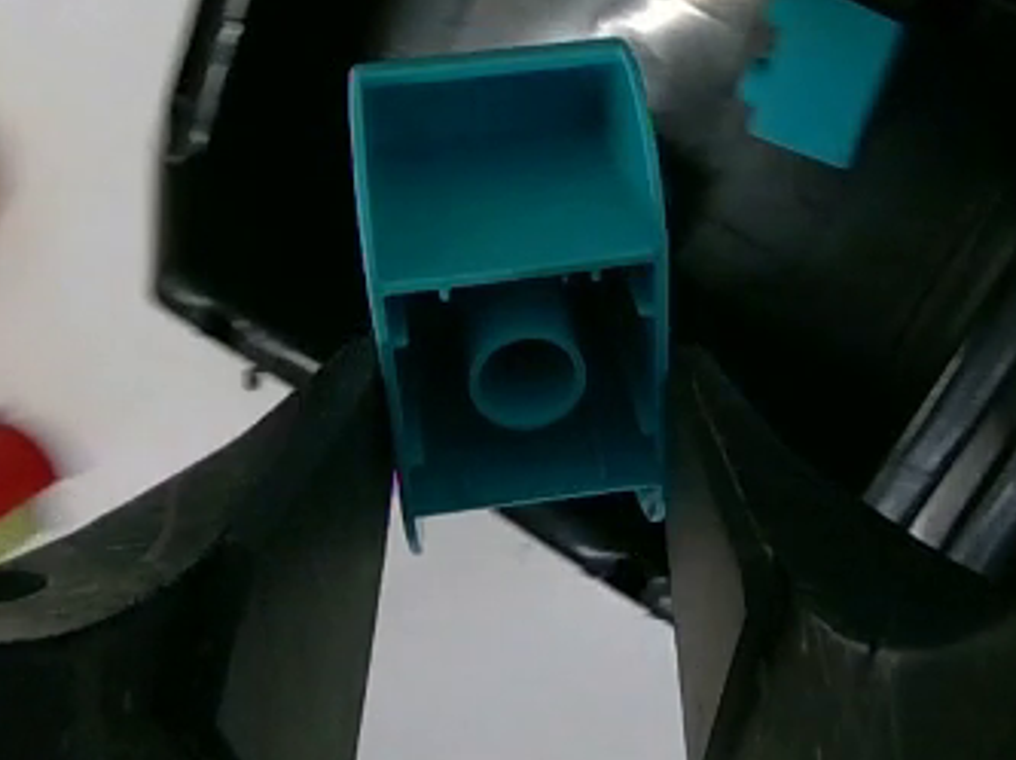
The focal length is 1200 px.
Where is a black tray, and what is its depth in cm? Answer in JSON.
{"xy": [227, 77], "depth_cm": 25.4}
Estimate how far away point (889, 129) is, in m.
0.246
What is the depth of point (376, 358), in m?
0.136
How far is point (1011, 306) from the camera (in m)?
0.171
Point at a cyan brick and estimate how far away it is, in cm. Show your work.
Location: (504, 267)
Edge pixels: (496, 54), (536, 504)
Size in pixels = √((536 − 496)² + (504 − 54)²) = 452 px
Actual size ≈ 5.4 cm
Depth = focal length × actual size / size in pixels = 1200 × 5.4 / 452 = 14.3 cm
